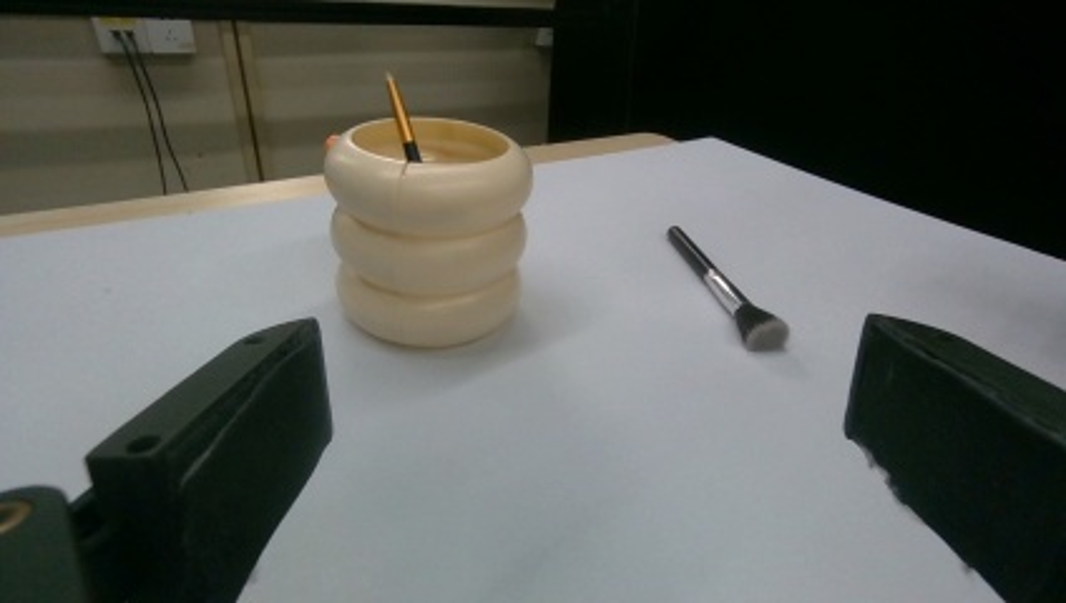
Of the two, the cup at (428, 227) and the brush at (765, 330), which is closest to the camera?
The cup.
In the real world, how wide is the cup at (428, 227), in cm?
About 9.4 cm.
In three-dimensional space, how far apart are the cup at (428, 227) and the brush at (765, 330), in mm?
About 200 mm.
